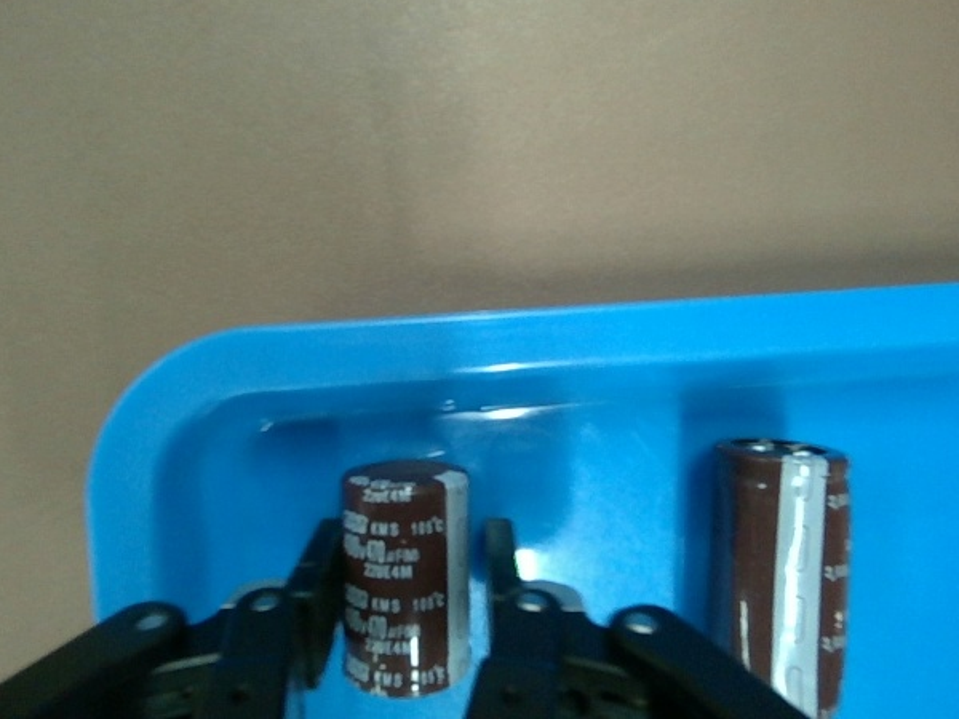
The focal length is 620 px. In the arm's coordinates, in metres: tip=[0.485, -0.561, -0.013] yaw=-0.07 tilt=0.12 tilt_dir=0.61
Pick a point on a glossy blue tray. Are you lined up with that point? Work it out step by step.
Glossy blue tray: at (584, 416)
Spot straight below the gripper: (413, 576)
Error right in the picture ~ 0.045 m
Error up in the picture ~ 0.042 m
Picture right, in the arm's axes = (cos(yaw), sin(yaw)) = (cos(-0.07), sin(-0.07)) = (0.998, -0.070)
Picture up, in the arm's axes = (-sin(yaw), cos(yaw)) = (0.070, 0.998)
Move = error right * picture right + error up * picture up = 0.045 * (0.998, -0.070) + 0.042 * (0.070, 0.998) = (0.048, 0.039) m
New position = tip + move = (0.485, -0.561) + (0.048, 0.039) = (0.533, -0.522) m
Distance to move = sqrt(0.048**2 + 0.039**2) = 0.062 m
Lined up (within 0.02 m)? 0.062 >= 0.02, so no
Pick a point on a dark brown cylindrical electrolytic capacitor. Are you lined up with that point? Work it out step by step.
Dark brown cylindrical electrolytic capacitor: at (406, 507)
Spot straight below the gripper: (413, 576)
Error right in the picture ~ -0.001 m
Error up in the picture ~ 0.028 m
Picture right, in the arm's axes = (cos(yaw), sin(yaw)) = (cos(-0.07), sin(-0.07)) = (0.998, -0.070)
Picture up, in the arm's axes = (-sin(yaw), cos(yaw)) = (0.070, 0.998)
Move = error right * picture right + error up * picture up = -0.001 * (0.998, -0.070) + 0.028 * (0.070, 0.998) = (0.001, 0.028) m
New position = tip + move = (0.485, -0.561) + (0.001, 0.028) = (0.486, -0.533) m
Distance to move = sqrt(0.001**2 + 0.028**2) = 0.028 m
Lined up (within 0.02 m)? 0.028 >= 0.02, so no
